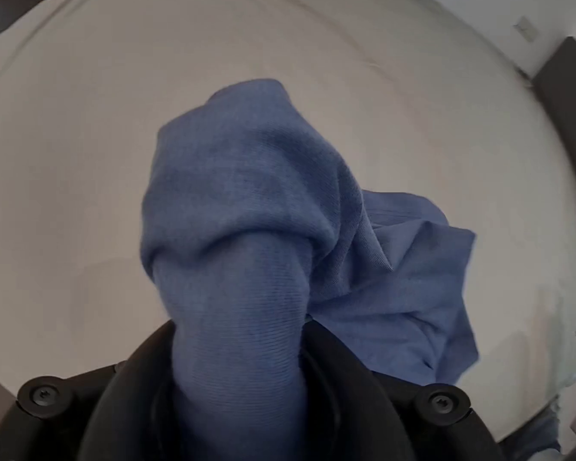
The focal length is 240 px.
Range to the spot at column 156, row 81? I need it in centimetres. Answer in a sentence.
In this image, the depth of the spot at column 156, row 81 is roughly 17.6 cm.

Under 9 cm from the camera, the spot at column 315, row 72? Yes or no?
No.

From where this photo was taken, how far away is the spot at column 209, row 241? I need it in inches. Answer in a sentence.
The estimated depth of the spot at column 209, row 241 from the camera is 2.8 in.

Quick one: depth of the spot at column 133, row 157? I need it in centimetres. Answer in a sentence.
The depth of the spot at column 133, row 157 is 15.4 cm.

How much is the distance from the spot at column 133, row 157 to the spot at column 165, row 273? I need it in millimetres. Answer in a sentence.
The 3D distance between the spot at column 133, row 157 and the spot at column 165, row 273 comes to 127 mm.

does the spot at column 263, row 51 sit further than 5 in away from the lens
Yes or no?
Yes.

